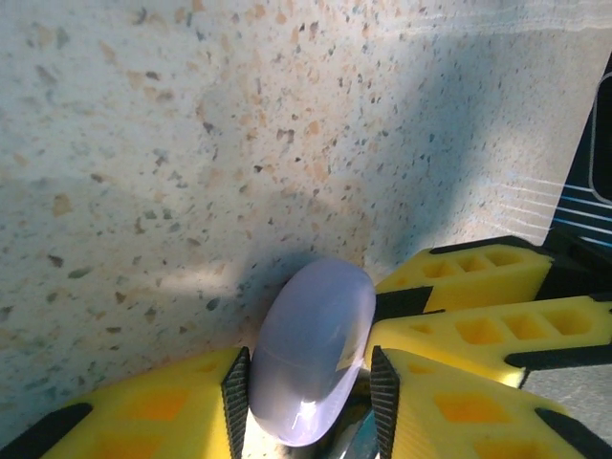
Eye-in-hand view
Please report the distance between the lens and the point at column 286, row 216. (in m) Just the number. 0.098
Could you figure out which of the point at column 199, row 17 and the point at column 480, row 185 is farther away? point at column 480, row 185
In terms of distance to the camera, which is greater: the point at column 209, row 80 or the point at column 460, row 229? point at column 460, row 229
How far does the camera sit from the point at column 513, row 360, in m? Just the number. 0.088
